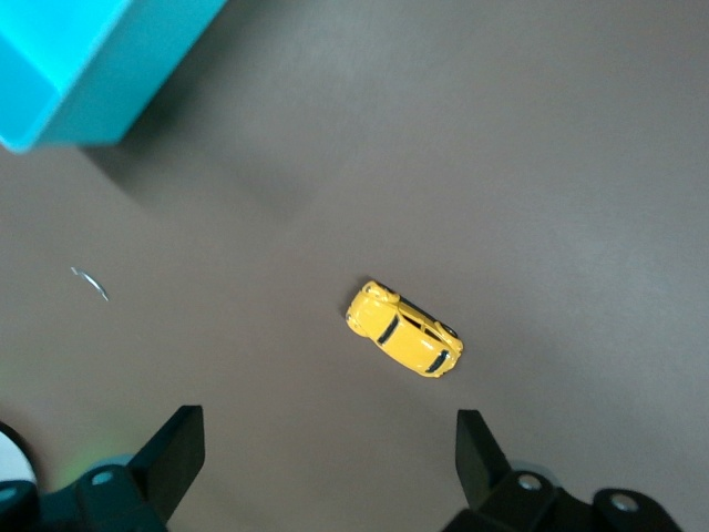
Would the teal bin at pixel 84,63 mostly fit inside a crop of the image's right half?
No
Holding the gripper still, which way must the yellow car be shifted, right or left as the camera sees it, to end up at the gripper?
Left
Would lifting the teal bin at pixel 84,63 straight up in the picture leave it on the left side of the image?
Yes
